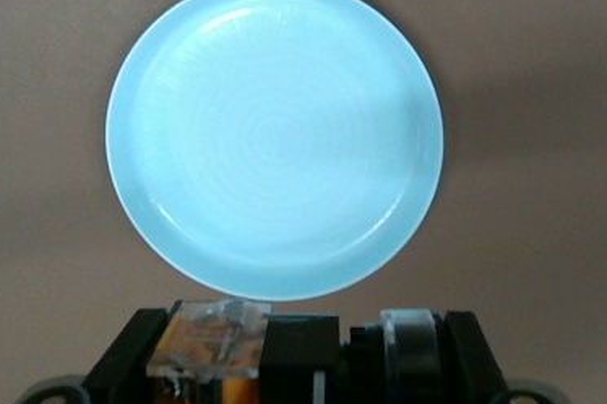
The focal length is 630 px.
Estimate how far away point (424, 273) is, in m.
0.387
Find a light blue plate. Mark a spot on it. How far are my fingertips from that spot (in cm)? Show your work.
Where the fingertips would meet: at (304, 358), depth ≈ 16.4 cm
Light blue plate: at (276, 130), depth ≈ 35.8 cm
Forward = object depth − fingertip depth = 35.8 − 16.4 = 19.4 cm
Right of the fingertips ≈ -2.8 cm
Down from the fingertips ≈ -5.7 cm
Straight-line distance = √(forward² + right² + down²) = √(19.4² + (-2.8)² + (-5.7)²) = 20.4 cm
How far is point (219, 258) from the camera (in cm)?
37.3
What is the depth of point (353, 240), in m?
0.373
